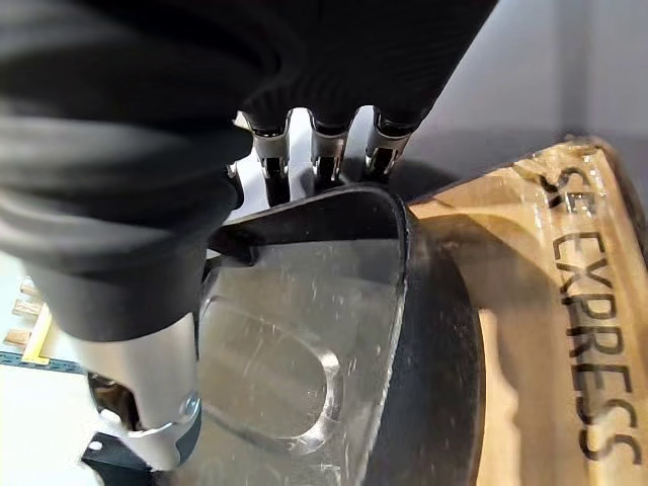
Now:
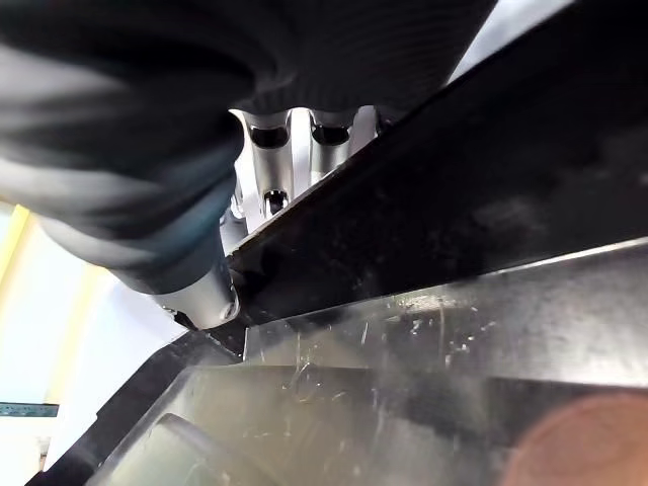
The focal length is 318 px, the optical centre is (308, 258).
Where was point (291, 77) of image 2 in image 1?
on the gripper
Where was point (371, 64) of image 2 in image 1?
on the gripper
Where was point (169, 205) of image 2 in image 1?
on the gripper
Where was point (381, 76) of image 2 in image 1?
on the gripper
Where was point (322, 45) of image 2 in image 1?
on the gripper
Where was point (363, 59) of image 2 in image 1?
on the gripper
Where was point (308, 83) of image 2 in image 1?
on the gripper
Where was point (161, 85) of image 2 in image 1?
on the gripper
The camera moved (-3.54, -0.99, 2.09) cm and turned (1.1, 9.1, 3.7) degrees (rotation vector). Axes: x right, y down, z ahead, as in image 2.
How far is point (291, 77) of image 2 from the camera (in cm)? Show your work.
Same point in image 1: it moves with the camera, so can't triangulate
Depth by eye: about 6.6 cm
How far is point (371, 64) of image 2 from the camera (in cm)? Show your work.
Same point in image 1: it moves with the camera, so can't triangulate
Depth by eye: about 6.7 cm
